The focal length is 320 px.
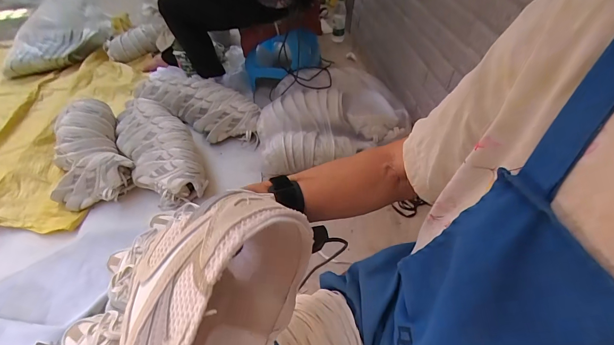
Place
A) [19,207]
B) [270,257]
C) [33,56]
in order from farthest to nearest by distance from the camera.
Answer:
[33,56]
[19,207]
[270,257]

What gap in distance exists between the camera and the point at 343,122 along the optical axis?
1.070 m

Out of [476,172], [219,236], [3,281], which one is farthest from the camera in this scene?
[3,281]

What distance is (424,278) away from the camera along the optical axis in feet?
0.943

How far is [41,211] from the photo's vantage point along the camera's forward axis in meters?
0.977

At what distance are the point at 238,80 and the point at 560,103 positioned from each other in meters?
1.327

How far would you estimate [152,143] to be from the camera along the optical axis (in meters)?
1.016

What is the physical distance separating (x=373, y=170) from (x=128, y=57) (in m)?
1.693

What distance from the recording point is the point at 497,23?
0.753 metres

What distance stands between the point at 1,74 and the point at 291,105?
1.596 metres

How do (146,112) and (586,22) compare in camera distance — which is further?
(146,112)

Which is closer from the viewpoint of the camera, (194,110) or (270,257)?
(270,257)

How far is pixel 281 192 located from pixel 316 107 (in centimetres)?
78.8

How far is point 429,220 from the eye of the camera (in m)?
0.315

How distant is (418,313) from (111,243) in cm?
91.5

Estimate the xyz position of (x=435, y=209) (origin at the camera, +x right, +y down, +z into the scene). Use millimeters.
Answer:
(123, 36, 302)

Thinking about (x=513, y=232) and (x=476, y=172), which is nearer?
(x=513, y=232)

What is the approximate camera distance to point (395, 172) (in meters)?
0.372

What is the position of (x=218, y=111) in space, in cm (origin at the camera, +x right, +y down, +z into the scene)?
(-33.0, -22.5, 116.8)

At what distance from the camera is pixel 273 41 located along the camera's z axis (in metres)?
1.471

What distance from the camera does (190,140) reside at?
1013mm

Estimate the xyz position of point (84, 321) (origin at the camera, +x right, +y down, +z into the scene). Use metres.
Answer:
(-0.382, 0.257, 0.541)

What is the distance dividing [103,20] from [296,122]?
1.555 meters
